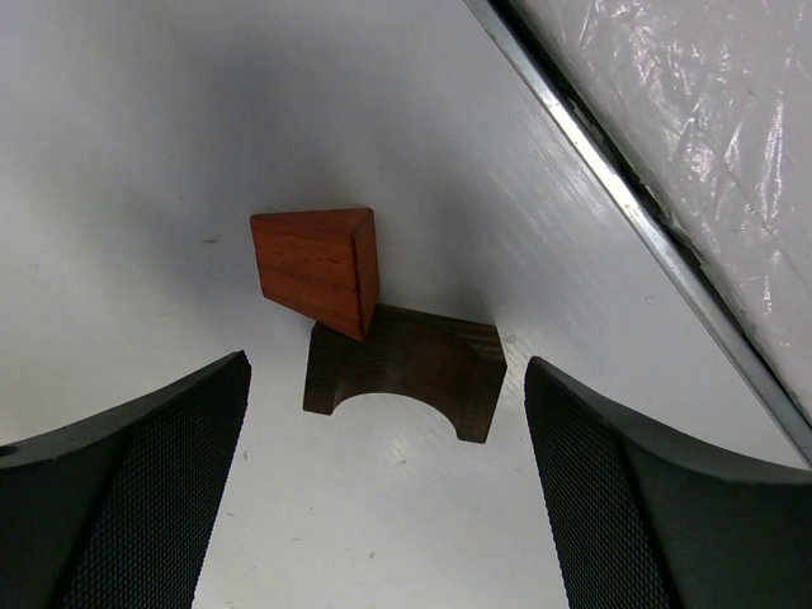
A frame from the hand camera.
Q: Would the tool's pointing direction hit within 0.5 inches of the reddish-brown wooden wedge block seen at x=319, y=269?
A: no
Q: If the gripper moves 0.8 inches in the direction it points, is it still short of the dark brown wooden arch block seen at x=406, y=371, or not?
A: no
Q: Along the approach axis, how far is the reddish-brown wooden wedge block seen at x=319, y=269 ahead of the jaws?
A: 0.017 metres along the approach axis.
